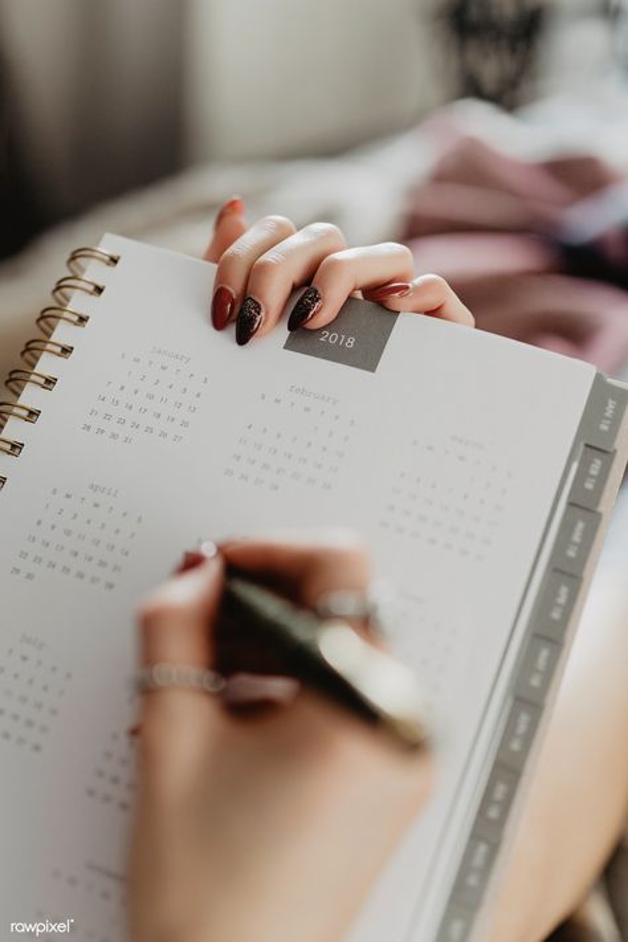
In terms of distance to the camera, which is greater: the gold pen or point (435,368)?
Point (435,368).

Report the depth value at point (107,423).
Approx. 64.0 cm.

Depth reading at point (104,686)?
Approx. 58.9 cm.

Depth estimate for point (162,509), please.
Approx. 61.5 cm.

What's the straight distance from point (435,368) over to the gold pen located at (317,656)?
Approx. 17.2 cm.

